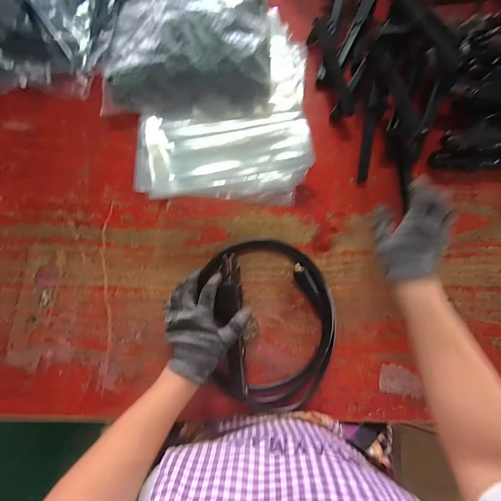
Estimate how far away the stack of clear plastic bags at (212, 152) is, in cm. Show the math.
Edge pixels: (135, 158), (313, 158)
Actual size: about 29.8 cm
Size in the image = 313 - 135 = 178 px
Focal length: about 290 px
Distance from the camera = focal length * actual size / size in the image = 290 * 29.8 / 178 = 48.6 cm
